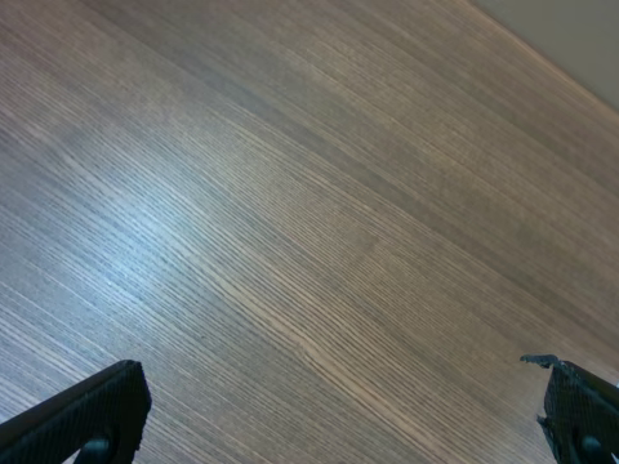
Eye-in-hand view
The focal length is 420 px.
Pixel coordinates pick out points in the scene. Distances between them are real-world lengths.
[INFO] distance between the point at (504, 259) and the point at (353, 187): 5 inches.
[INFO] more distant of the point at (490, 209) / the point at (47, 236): The point at (490, 209).
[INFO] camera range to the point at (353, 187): 12 inches.
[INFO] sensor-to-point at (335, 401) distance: 10 inches.
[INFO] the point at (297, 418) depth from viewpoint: 10 inches.
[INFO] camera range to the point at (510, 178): 13 inches.
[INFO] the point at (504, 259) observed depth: 12 inches.
